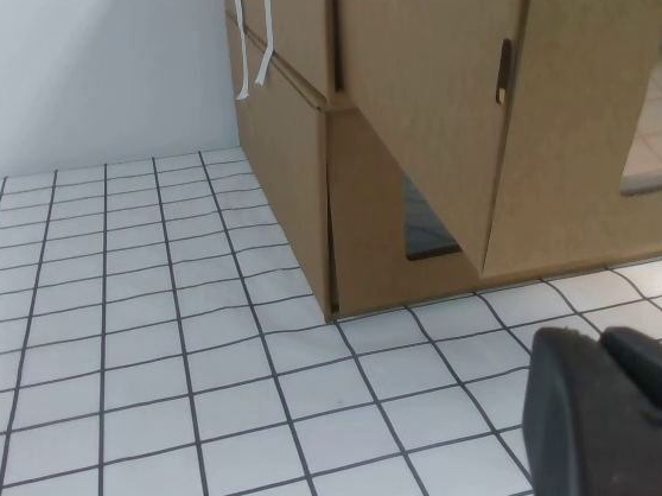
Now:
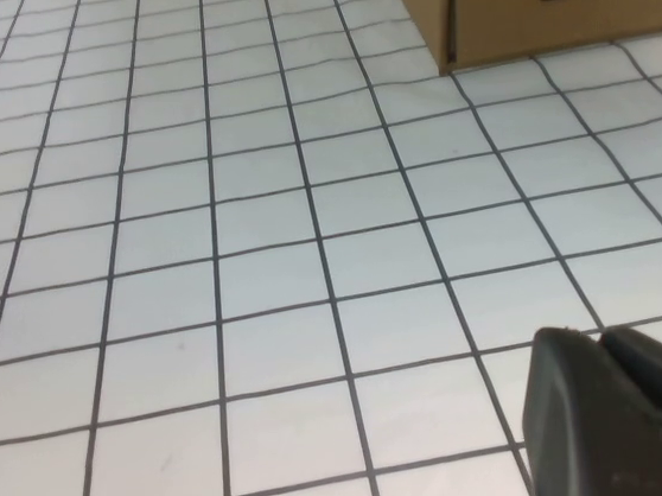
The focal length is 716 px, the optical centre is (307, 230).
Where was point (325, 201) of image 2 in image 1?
[215, 458]
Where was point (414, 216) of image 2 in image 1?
[301, 473]
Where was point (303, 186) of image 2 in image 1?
[193, 443]
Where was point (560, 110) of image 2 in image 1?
[432, 360]
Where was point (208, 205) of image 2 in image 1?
[96, 467]
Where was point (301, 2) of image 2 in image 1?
[200, 250]
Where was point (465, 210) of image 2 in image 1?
[349, 465]
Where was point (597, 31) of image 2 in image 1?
[460, 284]
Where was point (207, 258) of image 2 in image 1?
out of view
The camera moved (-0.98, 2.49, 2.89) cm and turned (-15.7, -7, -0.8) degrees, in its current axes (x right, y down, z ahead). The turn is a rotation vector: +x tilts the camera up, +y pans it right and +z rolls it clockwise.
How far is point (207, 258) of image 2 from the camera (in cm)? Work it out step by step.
Match in image 1: out of view, so can't triangulate
Depth ≈ 32.4 cm
